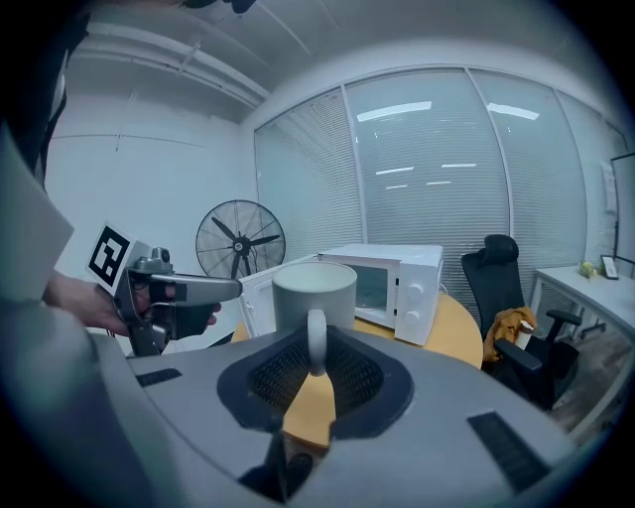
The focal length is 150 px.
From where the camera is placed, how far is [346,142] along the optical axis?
39.27 inches

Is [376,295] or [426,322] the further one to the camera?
[376,295]

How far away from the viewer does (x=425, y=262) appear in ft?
1.12

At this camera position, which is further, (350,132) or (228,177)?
(228,177)

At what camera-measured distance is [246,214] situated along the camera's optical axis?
1223 millimetres

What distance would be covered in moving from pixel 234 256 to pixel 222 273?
190mm

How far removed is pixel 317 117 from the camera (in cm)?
106.0

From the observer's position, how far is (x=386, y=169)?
916 millimetres

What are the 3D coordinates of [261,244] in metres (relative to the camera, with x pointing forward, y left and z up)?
(1.337, 0.529, 0.075)

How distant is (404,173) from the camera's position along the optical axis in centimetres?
86.7

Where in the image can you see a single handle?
(316, 347)

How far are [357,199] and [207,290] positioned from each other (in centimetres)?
108.7

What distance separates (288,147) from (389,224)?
1.19 metres

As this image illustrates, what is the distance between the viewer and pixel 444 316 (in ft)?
1.49

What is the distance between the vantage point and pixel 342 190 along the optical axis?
3.614ft

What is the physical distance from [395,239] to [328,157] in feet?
2.73

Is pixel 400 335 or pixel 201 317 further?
pixel 400 335

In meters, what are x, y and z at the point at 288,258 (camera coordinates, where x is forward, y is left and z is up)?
(1.541, 0.316, -0.060)
